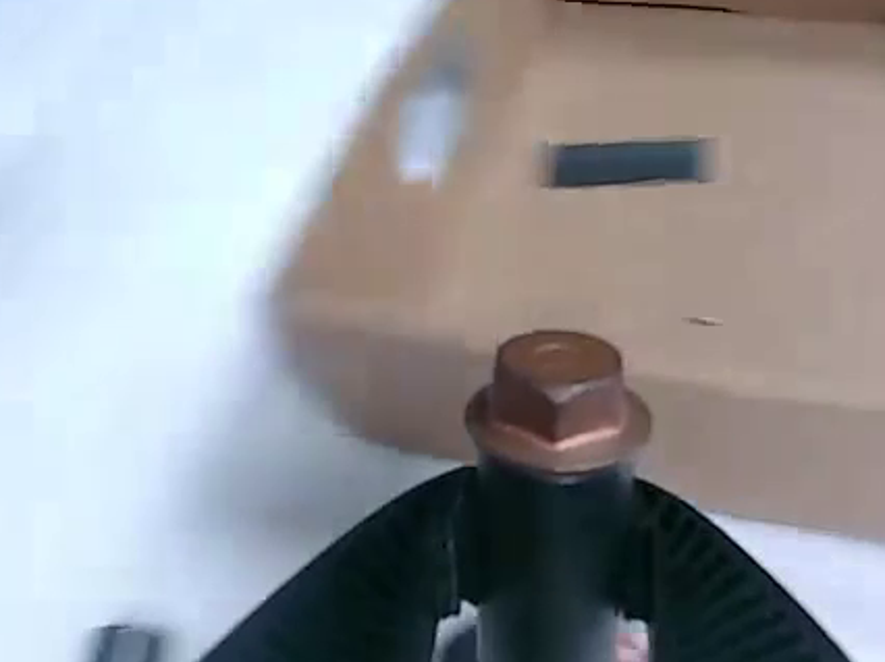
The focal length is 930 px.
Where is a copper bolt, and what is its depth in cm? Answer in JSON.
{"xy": [557, 409], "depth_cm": 11.2}
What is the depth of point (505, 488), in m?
0.118
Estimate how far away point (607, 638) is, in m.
0.137
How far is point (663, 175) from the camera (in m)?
0.293
